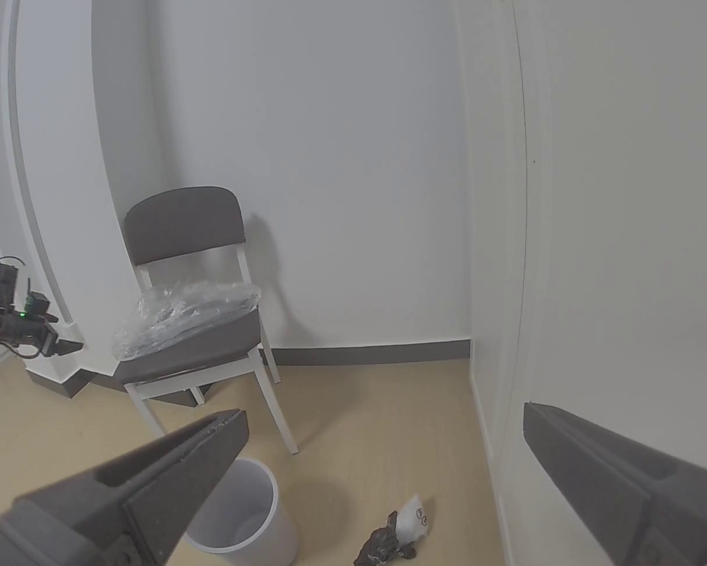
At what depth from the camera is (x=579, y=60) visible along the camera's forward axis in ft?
0.532

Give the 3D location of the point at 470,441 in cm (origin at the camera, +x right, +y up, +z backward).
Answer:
(34.3, -48.4, -81.1)

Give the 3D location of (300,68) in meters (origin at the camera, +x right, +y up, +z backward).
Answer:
(-0.182, 0.672, -0.816)

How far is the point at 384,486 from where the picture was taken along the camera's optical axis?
74.1 cm

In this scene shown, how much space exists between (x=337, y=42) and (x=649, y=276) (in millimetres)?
999

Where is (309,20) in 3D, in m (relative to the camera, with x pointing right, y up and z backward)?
(-0.156, 0.816, -0.744)

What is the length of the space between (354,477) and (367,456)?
78 millimetres

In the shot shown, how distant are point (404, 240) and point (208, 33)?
101.2 centimetres

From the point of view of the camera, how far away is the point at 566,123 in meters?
0.209

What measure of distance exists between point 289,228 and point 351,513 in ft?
2.945

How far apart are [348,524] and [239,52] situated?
1.432 metres

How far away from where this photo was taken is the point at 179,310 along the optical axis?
0.747 metres

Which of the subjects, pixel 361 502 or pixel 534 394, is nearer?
pixel 534 394

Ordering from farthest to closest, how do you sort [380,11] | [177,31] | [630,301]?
[177,31] → [380,11] → [630,301]

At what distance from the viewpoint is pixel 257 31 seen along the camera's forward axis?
77.8cm

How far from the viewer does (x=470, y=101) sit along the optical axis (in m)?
0.538

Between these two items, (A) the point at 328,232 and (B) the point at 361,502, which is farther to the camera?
(A) the point at 328,232

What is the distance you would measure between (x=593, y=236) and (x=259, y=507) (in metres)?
0.904

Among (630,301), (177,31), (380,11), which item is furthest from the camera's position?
(177,31)

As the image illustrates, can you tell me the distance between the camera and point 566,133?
0.213m

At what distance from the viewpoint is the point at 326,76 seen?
32.20 inches

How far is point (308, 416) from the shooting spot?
1.021 meters

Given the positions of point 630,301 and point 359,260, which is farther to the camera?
point 359,260
